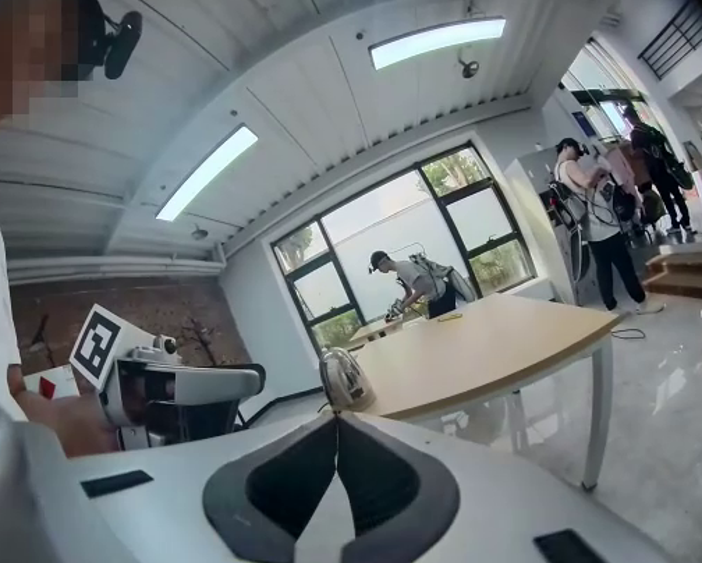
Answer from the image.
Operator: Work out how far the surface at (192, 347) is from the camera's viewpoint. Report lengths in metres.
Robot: 2.37
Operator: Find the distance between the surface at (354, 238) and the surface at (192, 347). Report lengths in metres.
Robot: 2.81
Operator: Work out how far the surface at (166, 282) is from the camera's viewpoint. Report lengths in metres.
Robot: 2.39
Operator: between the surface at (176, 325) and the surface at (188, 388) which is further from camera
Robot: surface at (176, 325)
